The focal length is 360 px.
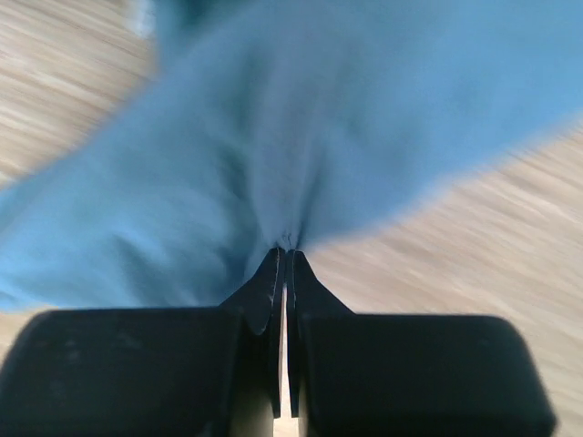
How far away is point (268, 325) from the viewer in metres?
0.074

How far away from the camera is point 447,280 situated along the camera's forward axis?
164 mm

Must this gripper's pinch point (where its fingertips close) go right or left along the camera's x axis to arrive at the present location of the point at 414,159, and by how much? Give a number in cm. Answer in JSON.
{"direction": "right", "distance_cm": 5.0}

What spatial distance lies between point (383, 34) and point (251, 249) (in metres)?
0.098

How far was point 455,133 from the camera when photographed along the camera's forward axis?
0.134m

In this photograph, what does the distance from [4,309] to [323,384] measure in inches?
7.90

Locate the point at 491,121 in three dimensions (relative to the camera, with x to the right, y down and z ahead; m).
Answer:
(0.074, -0.036, 0.132)

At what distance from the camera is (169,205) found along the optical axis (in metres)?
0.149

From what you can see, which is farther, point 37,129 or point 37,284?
point 37,284

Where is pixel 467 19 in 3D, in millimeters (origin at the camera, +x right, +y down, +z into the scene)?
(59, -67, 118)

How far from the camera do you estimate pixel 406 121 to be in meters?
0.133

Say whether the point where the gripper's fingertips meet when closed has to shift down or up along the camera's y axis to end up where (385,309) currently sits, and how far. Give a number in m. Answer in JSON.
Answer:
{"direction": "down", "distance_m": 0.026}

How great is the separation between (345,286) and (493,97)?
0.098 m

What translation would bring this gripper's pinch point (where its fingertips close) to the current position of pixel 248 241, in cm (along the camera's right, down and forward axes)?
(-1.7, -0.8, 0.6)

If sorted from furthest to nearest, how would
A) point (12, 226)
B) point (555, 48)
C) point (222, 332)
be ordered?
point (12, 226) → point (555, 48) → point (222, 332)

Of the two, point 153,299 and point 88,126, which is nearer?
point 88,126

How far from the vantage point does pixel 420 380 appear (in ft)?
0.102

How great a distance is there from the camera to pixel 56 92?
0.133m

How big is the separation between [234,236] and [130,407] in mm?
125

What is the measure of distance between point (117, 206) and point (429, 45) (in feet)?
0.443

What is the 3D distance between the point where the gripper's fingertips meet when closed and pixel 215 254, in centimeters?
3.2

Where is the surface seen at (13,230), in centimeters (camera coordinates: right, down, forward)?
(-12.1, 0.5, 15.3)

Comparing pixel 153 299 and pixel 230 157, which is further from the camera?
pixel 153 299

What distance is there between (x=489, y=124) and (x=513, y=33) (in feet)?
0.100

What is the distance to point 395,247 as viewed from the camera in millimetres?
158

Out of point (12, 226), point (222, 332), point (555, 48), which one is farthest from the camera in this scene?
point (12, 226)

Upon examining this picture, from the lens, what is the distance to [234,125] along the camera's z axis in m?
0.136
